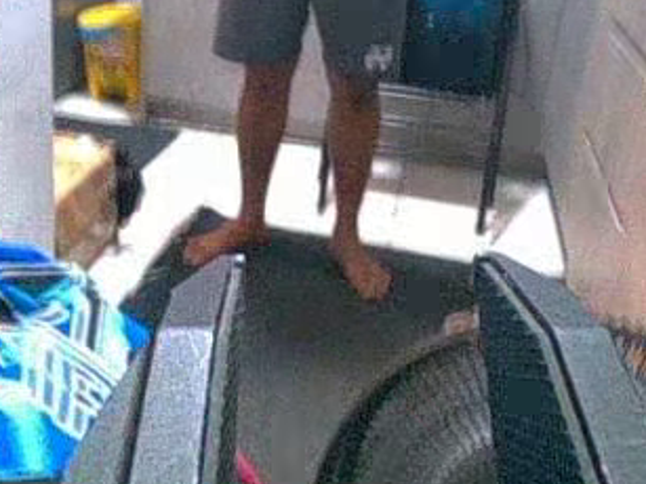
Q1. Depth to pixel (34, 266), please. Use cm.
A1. 30.0 centimeters

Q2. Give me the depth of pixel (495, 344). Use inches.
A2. 4.2 inches

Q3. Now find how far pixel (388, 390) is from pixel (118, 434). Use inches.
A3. 21.5 inches

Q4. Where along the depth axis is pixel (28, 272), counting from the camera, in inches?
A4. 11.6 inches

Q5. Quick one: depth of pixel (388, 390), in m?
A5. 0.616 meters

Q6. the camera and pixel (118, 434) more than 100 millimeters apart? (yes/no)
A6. no

